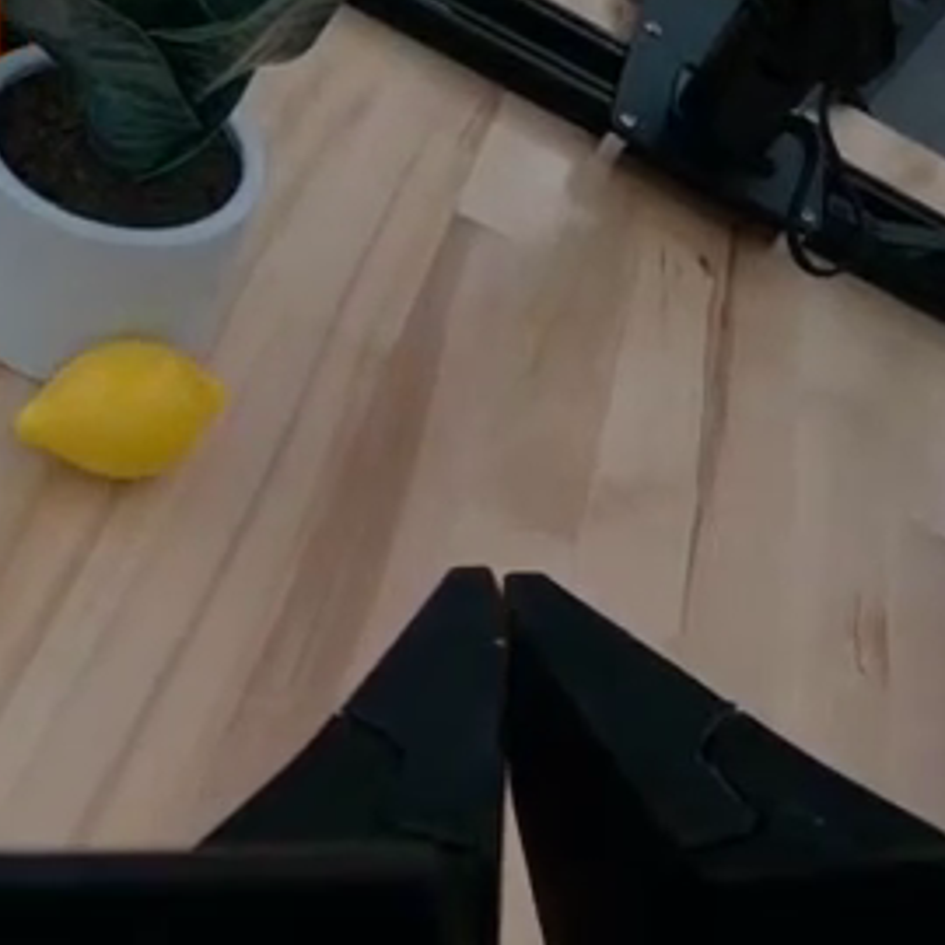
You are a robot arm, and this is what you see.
<question>Is the yellow fruit at <124, 407>'s width under 2 cm? Yes or no?</question>
<answer>no</answer>
<question>How far would I have to move to get from the yellow fruit at <124, 407> to the white plant pot at <68, 281> in a straight line in centimeters?</question>
<answer>4.2 cm or so.</answer>
